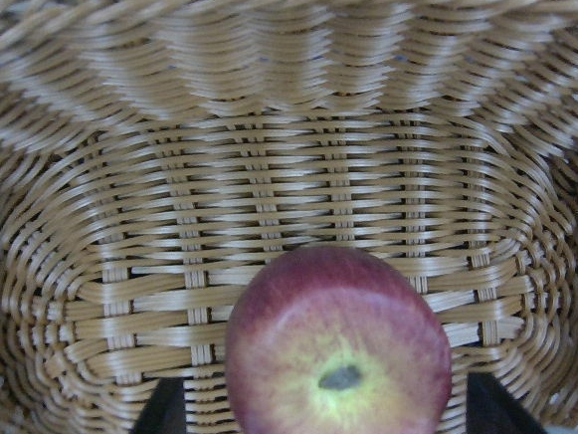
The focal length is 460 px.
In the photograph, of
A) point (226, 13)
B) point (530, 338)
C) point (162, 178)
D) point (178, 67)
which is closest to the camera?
point (226, 13)

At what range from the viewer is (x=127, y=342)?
0.629ft

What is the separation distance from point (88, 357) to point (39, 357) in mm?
20

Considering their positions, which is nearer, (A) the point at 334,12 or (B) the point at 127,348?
(A) the point at 334,12

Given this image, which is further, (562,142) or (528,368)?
(528,368)

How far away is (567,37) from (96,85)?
150 millimetres

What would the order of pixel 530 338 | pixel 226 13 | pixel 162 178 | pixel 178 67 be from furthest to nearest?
1. pixel 530 338
2. pixel 162 178
3. pixel 178 67
4. pixel 226 13

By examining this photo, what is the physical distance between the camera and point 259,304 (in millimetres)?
137

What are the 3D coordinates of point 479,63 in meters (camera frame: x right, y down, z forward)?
(0.066, -0.054, 0.162)

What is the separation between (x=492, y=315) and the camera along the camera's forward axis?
0.202m

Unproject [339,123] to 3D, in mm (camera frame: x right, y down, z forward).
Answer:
(21, -38, 188)

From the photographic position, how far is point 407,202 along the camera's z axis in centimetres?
19.3

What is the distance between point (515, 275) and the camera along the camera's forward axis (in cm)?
20.5

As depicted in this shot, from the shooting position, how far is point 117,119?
0.174 meters

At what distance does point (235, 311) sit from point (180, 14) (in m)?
0.089

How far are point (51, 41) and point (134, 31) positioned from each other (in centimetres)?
2.3

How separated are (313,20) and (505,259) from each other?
0.133 metres

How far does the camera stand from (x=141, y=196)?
185 millimetres

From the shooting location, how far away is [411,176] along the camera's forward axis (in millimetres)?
193

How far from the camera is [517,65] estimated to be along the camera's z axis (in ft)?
0.524

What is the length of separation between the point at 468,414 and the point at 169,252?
0.401ft

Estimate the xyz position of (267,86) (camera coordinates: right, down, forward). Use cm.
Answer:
(-0.8, -4.8, 17.1)
